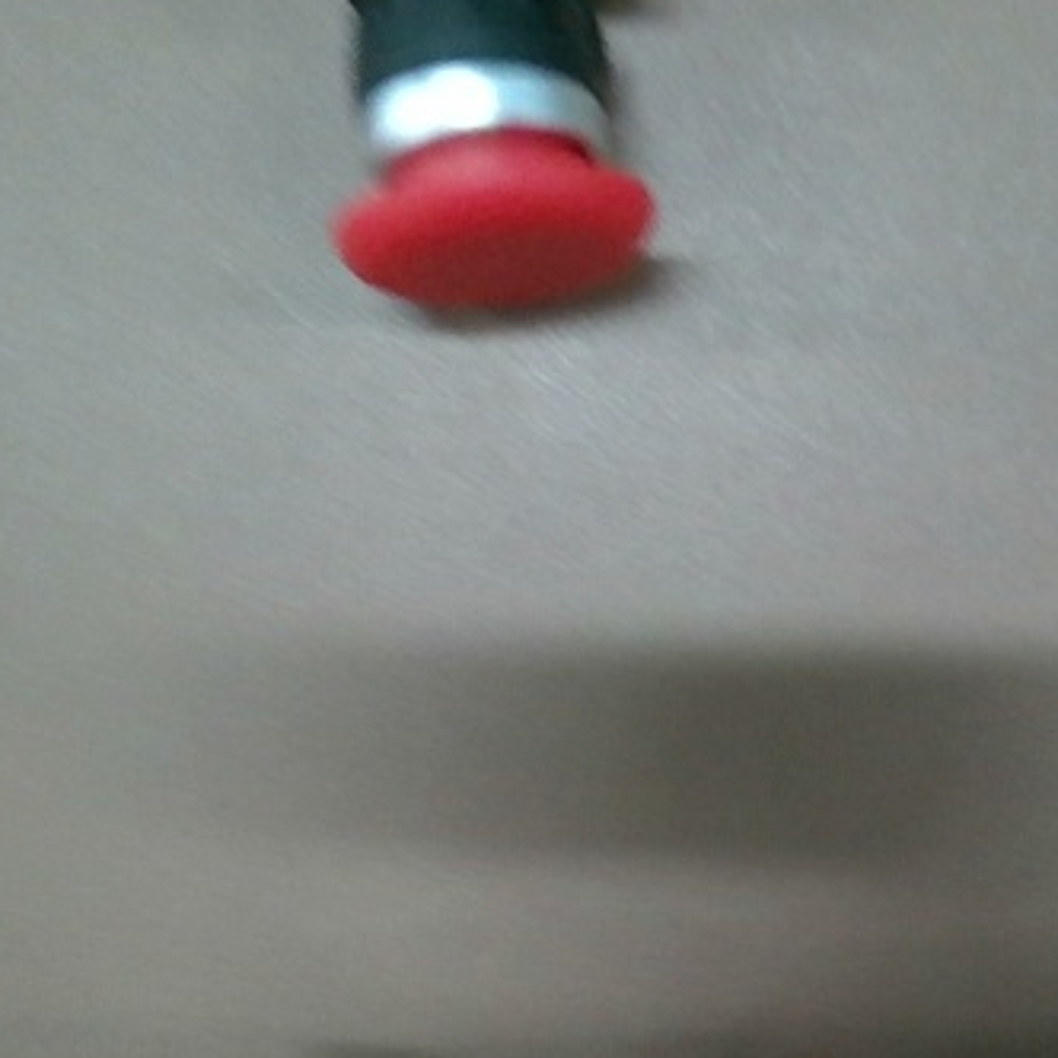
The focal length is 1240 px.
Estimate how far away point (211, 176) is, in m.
0.17
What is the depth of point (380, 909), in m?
0.18
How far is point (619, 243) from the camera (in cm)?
15.2
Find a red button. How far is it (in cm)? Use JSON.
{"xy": [485, 218], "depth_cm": 14.2}
